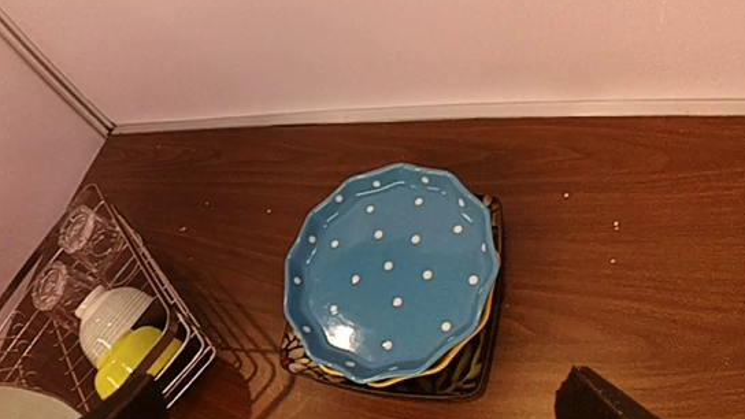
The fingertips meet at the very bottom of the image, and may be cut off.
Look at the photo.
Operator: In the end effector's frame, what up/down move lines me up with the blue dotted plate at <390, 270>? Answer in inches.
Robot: 6.3 inches down
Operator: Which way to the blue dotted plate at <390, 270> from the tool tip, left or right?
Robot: Right
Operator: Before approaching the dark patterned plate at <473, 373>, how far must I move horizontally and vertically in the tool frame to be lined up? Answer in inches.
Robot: 3.6 inches to the right, then 8.0 inches down
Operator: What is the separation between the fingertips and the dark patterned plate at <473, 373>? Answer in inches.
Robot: ~11.1 inches
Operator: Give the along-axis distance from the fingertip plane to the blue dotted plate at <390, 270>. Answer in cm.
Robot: ~25.9 centimeters
